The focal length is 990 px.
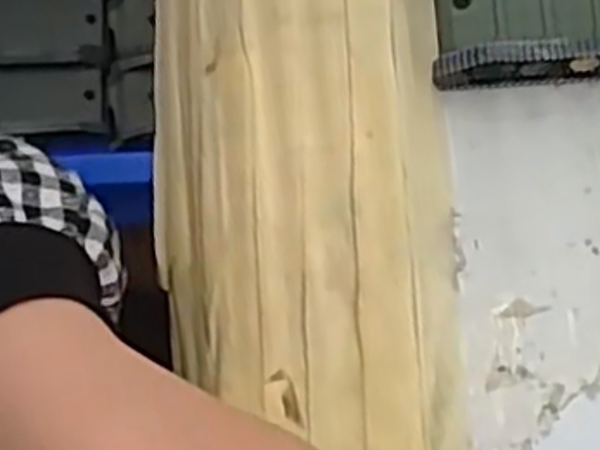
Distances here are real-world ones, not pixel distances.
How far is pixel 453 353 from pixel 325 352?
33 millimetres

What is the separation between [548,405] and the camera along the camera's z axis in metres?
0.243

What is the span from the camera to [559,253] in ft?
0.836

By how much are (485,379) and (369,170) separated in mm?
61

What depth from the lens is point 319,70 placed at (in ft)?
0.882

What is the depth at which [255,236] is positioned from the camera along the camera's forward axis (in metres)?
0.254

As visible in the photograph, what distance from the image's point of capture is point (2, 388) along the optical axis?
19.3 cm

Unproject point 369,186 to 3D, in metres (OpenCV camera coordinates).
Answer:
(0.018, -0.010, 0.256)

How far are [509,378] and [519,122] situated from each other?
0.071 meters

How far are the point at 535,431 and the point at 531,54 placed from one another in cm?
9.7

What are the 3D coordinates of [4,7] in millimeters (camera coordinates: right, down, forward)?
(-151, -111, 541)

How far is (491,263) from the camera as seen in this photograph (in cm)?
25.6

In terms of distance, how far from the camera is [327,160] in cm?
25.8

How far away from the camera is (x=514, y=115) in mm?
270

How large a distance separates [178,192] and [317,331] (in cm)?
5.4

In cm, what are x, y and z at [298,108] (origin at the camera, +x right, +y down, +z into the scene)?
(0.0, -3.0, 26.4)

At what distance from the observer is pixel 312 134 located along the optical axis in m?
0.261

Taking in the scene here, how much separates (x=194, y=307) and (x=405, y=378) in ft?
0.186
